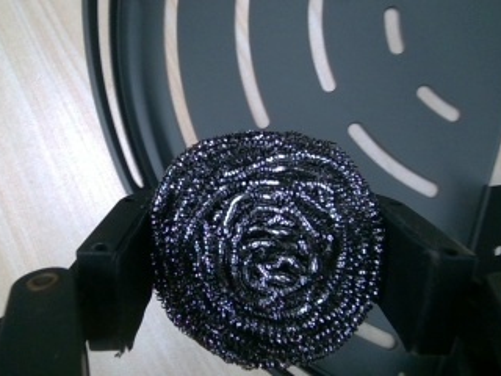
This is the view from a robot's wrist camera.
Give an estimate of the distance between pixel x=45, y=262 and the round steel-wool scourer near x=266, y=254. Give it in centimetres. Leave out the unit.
17.2
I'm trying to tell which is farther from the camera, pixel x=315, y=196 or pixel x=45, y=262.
pixel x=45, y=262
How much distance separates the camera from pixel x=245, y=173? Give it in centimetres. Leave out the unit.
6.7
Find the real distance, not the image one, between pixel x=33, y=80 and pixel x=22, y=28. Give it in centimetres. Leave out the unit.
3.2
